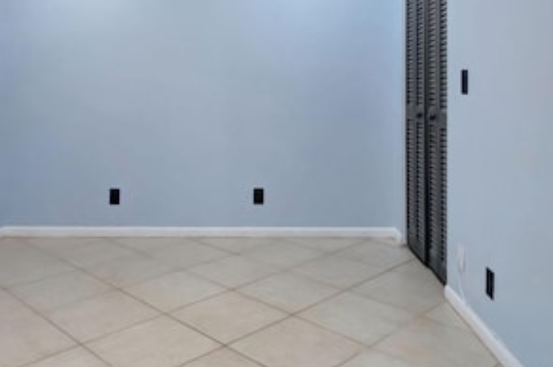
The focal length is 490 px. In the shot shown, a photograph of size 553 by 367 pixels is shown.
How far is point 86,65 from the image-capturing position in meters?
3.61

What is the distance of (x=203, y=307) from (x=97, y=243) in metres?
1.37

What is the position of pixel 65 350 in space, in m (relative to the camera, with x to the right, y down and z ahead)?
(-0.94, 0.72, 2.30)

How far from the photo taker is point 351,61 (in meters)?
3.65

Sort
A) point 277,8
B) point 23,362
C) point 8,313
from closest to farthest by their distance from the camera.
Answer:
point 23,362
point 8,313
point 277,8

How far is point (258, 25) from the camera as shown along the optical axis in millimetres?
3594

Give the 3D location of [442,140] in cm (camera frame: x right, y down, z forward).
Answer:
(95, -27, 290)

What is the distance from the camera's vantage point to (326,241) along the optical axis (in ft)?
12.6

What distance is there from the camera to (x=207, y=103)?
12.1ft

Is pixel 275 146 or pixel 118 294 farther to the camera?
pixel 275 146

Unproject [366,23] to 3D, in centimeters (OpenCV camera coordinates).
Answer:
(67, -122, 360)

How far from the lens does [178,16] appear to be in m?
3.57

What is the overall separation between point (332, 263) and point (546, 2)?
2.12m

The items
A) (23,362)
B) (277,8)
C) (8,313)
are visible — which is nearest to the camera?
(23,362)

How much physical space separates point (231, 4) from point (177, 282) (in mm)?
2017

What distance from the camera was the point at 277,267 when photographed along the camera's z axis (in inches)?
130

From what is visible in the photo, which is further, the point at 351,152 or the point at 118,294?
the point at 351,152

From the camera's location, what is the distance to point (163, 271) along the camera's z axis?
3222mm

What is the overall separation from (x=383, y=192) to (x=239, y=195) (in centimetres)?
110

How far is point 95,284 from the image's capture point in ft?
9.87

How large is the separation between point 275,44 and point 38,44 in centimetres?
181

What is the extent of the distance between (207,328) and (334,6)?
241 cm

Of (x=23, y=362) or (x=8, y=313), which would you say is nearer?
(x=23, y=362)
